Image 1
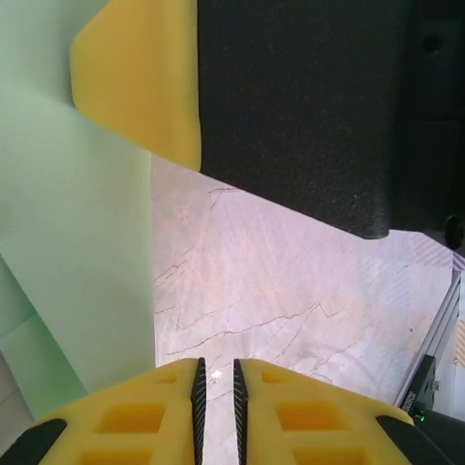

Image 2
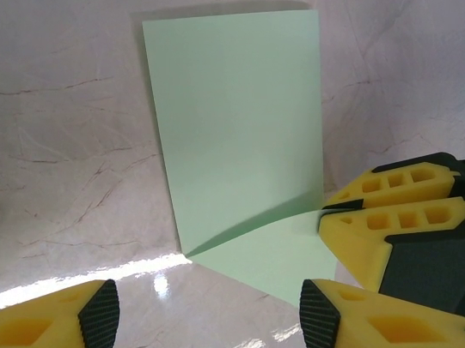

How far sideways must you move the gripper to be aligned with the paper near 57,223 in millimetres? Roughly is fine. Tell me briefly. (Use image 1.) It's 36 mm left.
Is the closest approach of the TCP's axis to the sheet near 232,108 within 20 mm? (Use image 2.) Nope
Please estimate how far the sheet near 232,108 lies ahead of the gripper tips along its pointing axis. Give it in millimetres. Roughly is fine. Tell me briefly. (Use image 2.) 81 mm.
